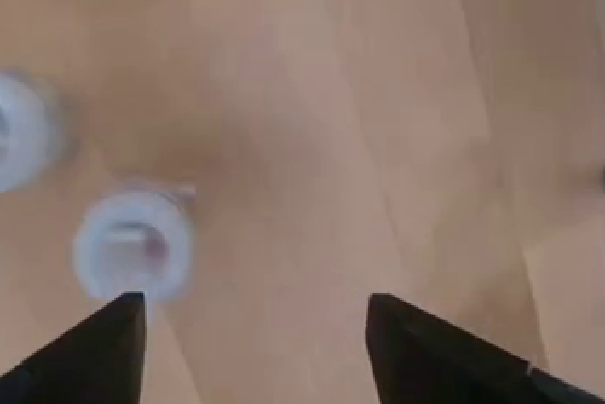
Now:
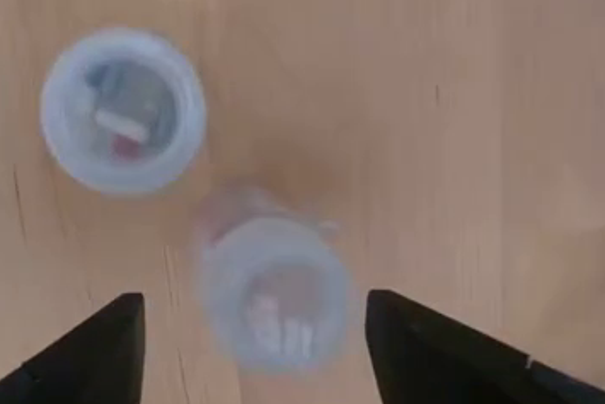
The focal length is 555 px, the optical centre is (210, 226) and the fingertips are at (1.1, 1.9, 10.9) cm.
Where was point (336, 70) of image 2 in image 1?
[190, 61]
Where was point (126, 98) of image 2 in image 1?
out of view
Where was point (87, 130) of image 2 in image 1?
out of view
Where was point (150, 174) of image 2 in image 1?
[9, 172]
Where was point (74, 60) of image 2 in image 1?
out of view
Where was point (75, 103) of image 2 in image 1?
out of view
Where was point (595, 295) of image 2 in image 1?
[477, 202]
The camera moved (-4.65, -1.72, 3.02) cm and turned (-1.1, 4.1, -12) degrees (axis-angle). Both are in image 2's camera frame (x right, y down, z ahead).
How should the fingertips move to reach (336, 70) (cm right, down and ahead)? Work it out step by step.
Same point in image 1: (190, 61)
Lens distortion: small
Corrected for the turn = (190, 61) rotated by (1.1, -4.1, 12) degrees = (186, 44)
Shift in x = 186 − 336 = -150 px
Pixels from centre = 186 − 210 = -24 px
Depth = (focal length × move right − pixels from centre × move ahead) ÷ shift = (555 × (-4.65) − (-24) × 3.02) ÷ (-150) = (-2580.75 − (-72.48)) ÷ (-150) = -2508.27 ÷ (-150) = 16.7 cm
Right of the camera = (x − centre x) × depth ÷ focal length = (336 − 210) × 16.7 ÷ 555 = 3.8 cm
Down from the camera = (y − centre y) × depth ÷ focal length = (70 − 226) × 16.7 ÷ 555 = -4.7 cm
From the fingertips = (right, down, depth) − fingertips = (3.8, -4.7, 16.7) − (1.1, 1.9, 10.9) = (2.7, -6.6, 5.8) cm
Between the fingers? no
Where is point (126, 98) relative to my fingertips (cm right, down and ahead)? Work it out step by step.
Same point in image 1: out of view, so can't triangulate
Depth by eye ≈ 10.4 cm
Right of the camera = (x − centre x) × depth ÷ focal length = (126 − 210) × 10.4 ÷ 555 = -1.6 cm
Down from the camera = (y − centre y) × depth ÷ focal length = (98 − 226) × 10.4 ÷ 555 = -2.4 cm
From the fingertips = (right, down, depth) − fingertips = (-1.6, -2.4, 10.4) − (1.1, 1.9, 10.9) = (-2.7, -4.3, -0.5) cm
Between the fingers? no
